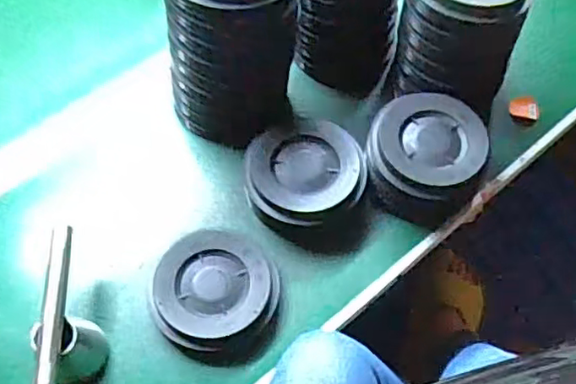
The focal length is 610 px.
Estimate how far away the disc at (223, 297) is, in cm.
58.8
